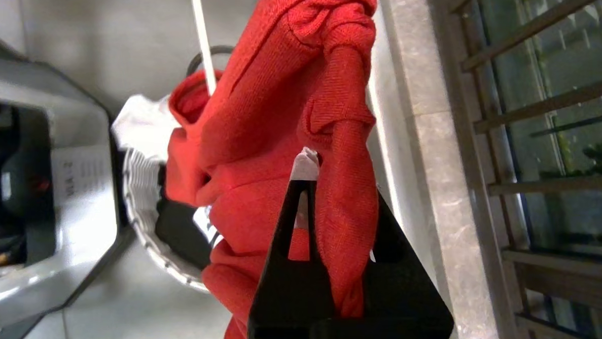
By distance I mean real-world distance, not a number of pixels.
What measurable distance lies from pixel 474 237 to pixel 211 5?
3.018 ft

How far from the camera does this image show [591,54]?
0.489 metres

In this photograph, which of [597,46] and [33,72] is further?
[33,72]

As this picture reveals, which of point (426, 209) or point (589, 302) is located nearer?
point (589, 302)

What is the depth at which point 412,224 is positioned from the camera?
83.0cm

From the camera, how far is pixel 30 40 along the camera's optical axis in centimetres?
84.4

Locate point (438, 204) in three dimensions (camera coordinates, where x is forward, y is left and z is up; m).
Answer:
(0.701, -0.297, -0.075)

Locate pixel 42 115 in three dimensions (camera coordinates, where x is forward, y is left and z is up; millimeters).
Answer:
(598, 474, 98)

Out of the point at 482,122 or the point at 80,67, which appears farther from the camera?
the point at 80,67

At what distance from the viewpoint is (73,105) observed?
23.88 inches

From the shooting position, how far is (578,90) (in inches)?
18.83

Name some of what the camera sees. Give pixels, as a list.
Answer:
- garment (279, 116)

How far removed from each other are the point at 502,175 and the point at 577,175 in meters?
0.150

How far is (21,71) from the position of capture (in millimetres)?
593

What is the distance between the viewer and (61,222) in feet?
1.888

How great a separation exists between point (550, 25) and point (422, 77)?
0.814ft

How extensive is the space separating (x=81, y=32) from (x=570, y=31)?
1083mm

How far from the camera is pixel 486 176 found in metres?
0.669
